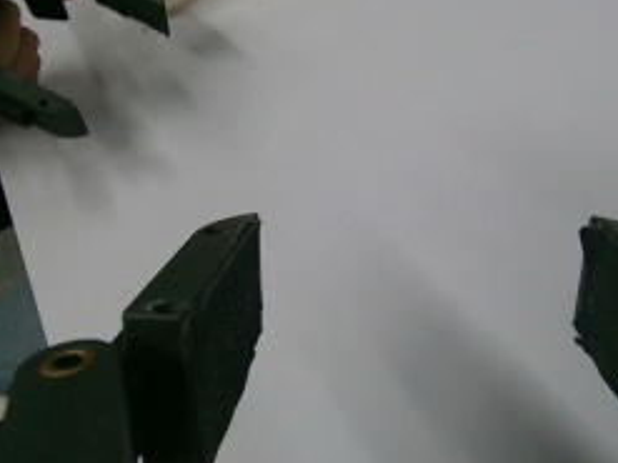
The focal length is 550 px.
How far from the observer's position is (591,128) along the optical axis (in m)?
0.166

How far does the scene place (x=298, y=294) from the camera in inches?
7.21

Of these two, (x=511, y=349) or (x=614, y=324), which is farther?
(x=511, y=349)

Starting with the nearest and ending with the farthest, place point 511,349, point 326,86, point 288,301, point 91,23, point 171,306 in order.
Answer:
point 171,306
point 511,349
point 288,301
point 326,86
point 91,23

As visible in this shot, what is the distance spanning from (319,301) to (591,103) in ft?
0.367

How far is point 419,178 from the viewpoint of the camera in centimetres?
18.7

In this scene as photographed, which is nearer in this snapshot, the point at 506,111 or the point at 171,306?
the point at 171,306

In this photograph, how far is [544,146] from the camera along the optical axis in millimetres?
170

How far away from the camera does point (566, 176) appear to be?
16.1 cm

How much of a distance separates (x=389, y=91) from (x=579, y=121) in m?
0.079

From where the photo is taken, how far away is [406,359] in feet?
0.502

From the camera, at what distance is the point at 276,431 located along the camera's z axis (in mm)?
160

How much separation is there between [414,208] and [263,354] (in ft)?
0.223

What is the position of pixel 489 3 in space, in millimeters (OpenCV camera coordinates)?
(78, -98, 223)

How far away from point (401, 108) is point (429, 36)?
0.044m

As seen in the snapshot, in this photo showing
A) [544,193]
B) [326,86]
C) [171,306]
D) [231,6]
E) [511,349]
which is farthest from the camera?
[231,6]

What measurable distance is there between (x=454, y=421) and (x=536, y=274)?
0.153ft

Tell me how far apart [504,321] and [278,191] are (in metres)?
0.104

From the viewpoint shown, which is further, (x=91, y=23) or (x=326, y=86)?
(x=91, y=23)

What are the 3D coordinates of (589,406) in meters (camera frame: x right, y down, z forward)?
(0.067, 0.042, 0.124)

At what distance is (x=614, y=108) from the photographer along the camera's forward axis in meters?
0.166

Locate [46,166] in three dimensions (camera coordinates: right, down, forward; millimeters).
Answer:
(-142, -36, 311)

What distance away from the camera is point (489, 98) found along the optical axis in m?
0.193
